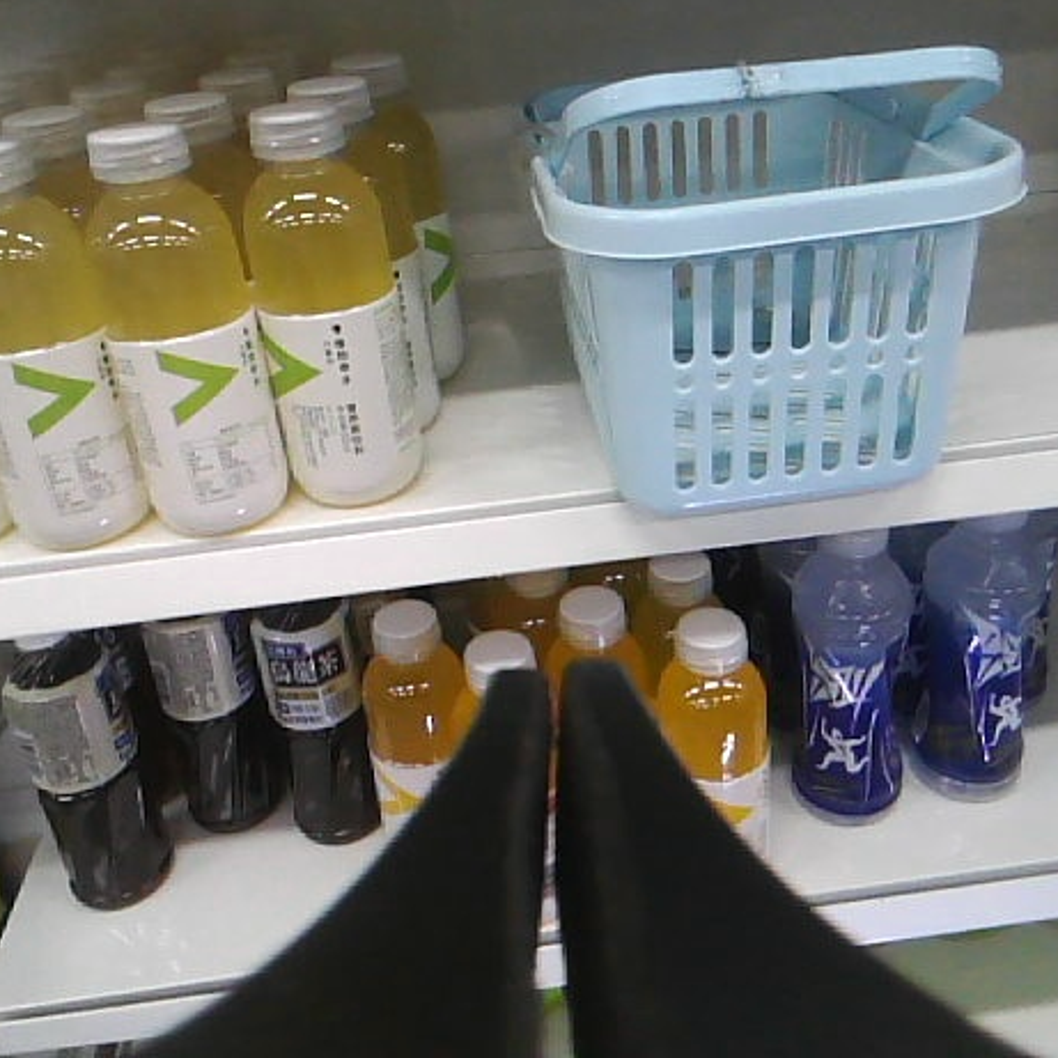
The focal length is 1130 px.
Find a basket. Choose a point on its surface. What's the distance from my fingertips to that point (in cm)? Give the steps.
Where the fingertips would meet: pixel (554, 743), depth ≈ 12.0 cm
Basket: pixel (765, 370), depth ≈ 48.2 cm
Forward = object depth - fingertip depth = 48.2 - 12.0 = 36.2 cm
Right of the fingertips ≈ 9.1 cm
Down from the fingertips ≈ -6.9 cm
Straight-line distance = sqrt(forward^2 + right^2 + down^2) = sqrt(36.2^2 + 9.1^2 + (-6.9)^2) = 38.0 cm
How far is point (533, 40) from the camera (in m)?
0.785
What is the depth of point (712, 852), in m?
0.080
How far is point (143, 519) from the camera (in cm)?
55.3
